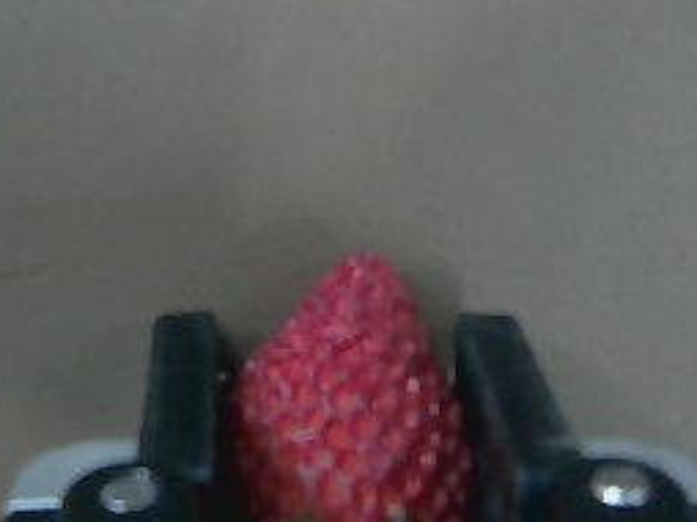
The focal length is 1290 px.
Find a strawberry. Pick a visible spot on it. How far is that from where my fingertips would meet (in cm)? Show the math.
Where the fingertips would meet: at (339, 398), depth ~ 15.9 cm
Strawberry: at (349, 449), depth ~ 13.2 cm
Forward = object depth - fingertip depth = 13.2 - 15.9 = -2.7 cm
Right of the fingertips ~ -0.1 cm
Down from the fingertips ~ -0.1 cm
Total distance = sqrt(forward**2 + right**2 + down**2) = sqrt((-2.7)**2 + (-0.1)**2 + (-0.1)**2) = 2.7 cm
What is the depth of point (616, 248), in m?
0.156
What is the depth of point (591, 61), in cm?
14.7
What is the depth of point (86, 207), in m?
0.149
